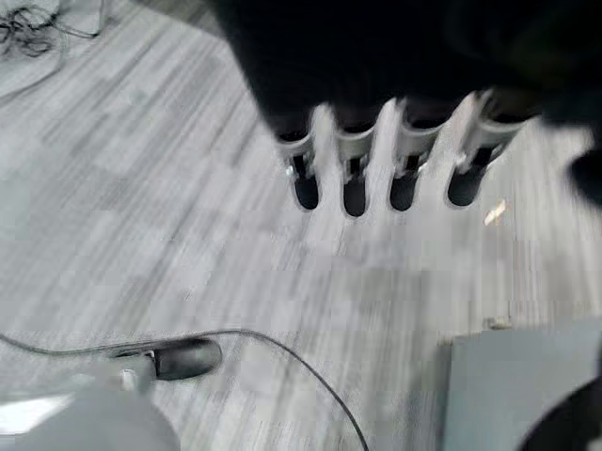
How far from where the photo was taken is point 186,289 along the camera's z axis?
1.945 feet

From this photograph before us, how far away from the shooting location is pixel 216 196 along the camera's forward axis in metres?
0.688

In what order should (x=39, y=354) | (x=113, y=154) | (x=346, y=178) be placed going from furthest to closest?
(x=113, y=154) > (x=39, y=354) > (x=346, y=178)

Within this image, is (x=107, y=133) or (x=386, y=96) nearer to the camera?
(x=386, y=96)

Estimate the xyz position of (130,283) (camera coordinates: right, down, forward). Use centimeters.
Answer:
(-34.4, 7.9, 57.0)

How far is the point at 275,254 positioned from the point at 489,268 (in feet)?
1.875

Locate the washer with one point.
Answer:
(517, 384)

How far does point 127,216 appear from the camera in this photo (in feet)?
2.040

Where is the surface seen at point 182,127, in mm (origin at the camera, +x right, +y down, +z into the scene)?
(-321, -293, 748)

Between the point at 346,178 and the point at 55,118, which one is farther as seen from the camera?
the point at 55,118

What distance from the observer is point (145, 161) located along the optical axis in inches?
27.09

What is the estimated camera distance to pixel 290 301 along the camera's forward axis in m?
0.642

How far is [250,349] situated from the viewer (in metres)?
0.589

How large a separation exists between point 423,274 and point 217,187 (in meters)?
0.548

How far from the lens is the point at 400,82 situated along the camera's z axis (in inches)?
2.22

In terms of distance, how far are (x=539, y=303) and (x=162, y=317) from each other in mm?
906

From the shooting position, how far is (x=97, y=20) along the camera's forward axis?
2.816 ft

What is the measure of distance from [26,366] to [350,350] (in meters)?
0.575
